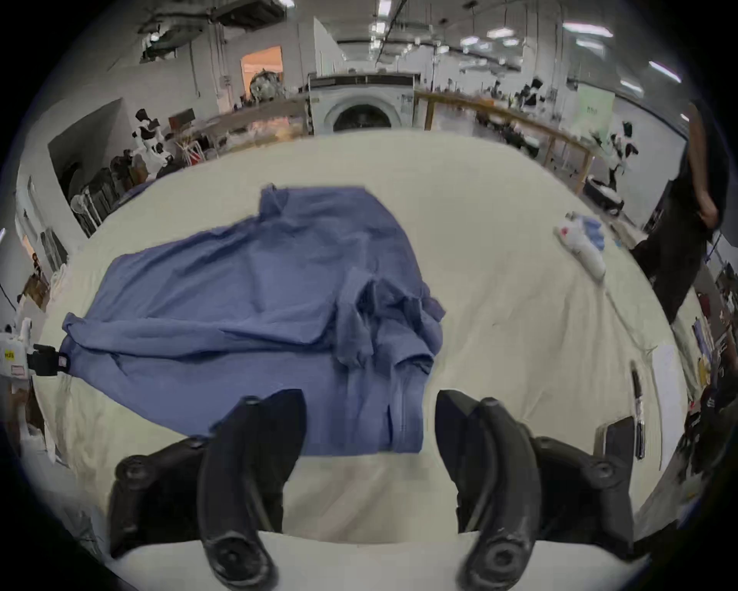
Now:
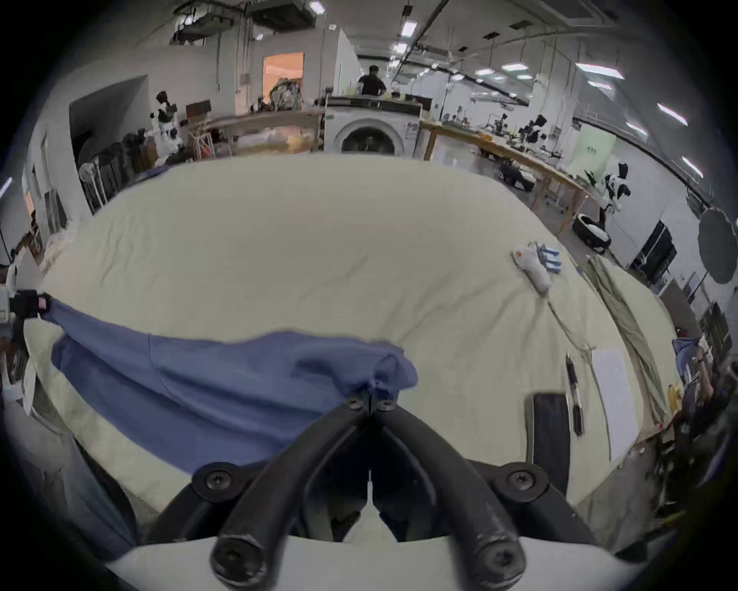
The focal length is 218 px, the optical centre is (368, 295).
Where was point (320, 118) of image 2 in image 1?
[306, 104]
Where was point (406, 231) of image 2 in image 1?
[424, 213]
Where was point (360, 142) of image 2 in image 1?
[353, 121]
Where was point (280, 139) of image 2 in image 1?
[268, 133]
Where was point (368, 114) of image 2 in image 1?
[356, 90]
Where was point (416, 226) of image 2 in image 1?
[435, 204]
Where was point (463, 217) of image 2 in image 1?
[489, 189]
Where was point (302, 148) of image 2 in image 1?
[292, 138]
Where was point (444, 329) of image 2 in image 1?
[499, 359]
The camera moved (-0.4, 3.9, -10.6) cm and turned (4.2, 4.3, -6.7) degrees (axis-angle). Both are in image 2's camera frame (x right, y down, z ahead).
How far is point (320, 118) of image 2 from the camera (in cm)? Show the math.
In image 1: (306, 104)
Lens distortion: too large to triangulate
Depth ≈ 120.4 cm
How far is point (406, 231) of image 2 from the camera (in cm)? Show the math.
In image 1: (424, 213)
Lens distortion: small
With the camera's turn undone = (424, 213) rotated by (-4.2, -4.3, 6.7) degrees = (414, 238)
Disparity in x = 414 − 406 = 8 px, too small to triangulate
Depth ≈ 42.6 cm
